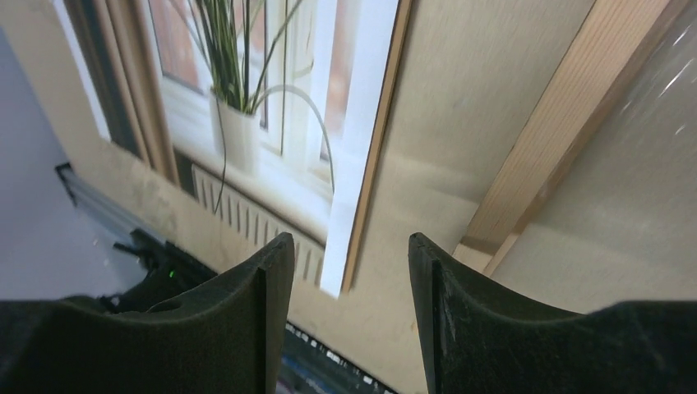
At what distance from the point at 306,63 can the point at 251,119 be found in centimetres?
6.0

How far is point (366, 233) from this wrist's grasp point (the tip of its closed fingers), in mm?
63

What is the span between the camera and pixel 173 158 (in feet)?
0.974

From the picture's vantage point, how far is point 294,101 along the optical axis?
0.617ft

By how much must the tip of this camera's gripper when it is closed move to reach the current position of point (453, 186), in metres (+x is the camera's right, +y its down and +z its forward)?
(0.046, -0.023, 0.013)

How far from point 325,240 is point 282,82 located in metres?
0.101

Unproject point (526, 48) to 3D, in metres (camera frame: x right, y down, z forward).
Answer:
(0.058, -0.053, 0.120)

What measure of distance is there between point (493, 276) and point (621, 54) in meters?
0.106

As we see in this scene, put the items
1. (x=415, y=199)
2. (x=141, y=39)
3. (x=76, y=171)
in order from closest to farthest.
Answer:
1. (x=415, y=199)
2. (x=141, y=39)
3. (x=76, y=171)

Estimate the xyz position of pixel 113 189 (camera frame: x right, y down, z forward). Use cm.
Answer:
(-29.9, -1.7, 43.6)

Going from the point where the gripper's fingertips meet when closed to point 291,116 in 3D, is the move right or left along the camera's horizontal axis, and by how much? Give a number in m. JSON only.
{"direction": "left", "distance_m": 0.033}

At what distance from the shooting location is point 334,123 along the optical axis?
0.590ft

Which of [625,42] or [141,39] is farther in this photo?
[141,39]

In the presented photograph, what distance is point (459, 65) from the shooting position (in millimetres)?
135

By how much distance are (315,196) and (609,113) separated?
0.150 m

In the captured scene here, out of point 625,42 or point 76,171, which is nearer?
point 625,42

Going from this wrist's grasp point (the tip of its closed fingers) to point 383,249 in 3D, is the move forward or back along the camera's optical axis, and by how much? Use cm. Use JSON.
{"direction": "forward", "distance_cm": 5.9}

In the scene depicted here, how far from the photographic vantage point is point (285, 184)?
0.744 feet

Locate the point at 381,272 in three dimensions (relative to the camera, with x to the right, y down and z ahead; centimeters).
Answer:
(1.6, 4.3, 22.0)

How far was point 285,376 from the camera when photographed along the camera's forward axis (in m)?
0.388

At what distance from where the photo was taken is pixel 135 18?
232 millimetres

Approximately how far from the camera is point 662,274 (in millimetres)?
130

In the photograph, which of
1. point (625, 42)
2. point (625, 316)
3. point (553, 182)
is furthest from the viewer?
point (553, 182)

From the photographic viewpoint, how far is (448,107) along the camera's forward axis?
14.6 cm

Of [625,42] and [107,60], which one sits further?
[107,60]

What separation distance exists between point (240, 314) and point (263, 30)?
149mm

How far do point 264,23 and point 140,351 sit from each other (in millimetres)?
167
